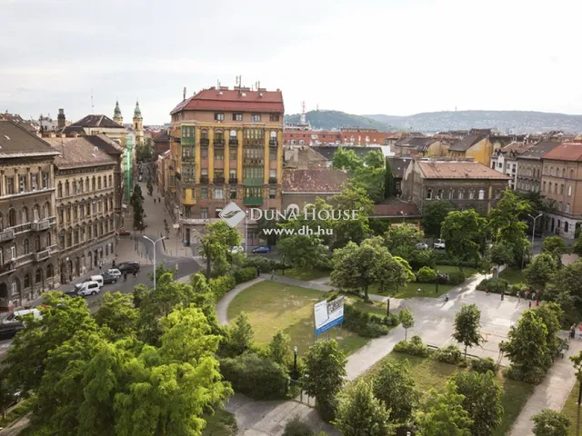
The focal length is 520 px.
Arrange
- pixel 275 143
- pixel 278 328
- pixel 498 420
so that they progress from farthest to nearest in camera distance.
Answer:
pixel 275 143 → pixel 278 328 → pixel 498 420

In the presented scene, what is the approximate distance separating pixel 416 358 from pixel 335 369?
11102mm

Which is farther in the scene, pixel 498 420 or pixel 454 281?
pixel 454 281

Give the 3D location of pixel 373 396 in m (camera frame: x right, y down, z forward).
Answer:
(4.11, 8.93, 26.12)

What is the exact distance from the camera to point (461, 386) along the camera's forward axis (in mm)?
27453

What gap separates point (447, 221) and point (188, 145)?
120ft

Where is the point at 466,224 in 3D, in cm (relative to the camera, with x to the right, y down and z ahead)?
(2018, 79, 6025)

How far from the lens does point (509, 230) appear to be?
63094 mm

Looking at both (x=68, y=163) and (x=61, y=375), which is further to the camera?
(x=68, y=163)

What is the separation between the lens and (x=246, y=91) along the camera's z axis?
77500 millimetres

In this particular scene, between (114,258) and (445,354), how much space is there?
4578cm

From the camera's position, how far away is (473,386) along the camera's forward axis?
27078 millimetres

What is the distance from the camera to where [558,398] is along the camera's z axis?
33.2 metres

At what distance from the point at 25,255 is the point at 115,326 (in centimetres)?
2534

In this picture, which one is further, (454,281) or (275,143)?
(275,143)

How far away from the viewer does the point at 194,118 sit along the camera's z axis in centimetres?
7325

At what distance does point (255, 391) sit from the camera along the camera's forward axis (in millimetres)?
32875

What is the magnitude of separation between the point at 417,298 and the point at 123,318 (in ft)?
107

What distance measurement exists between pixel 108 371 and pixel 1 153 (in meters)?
32.7

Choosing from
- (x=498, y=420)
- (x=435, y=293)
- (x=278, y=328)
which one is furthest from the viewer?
(x=435, y=293)

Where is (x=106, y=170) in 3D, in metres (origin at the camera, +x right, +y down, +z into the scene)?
(-24.07, -6.24, 68.31)

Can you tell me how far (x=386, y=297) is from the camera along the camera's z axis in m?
53.2

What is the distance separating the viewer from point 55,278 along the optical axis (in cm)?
5459
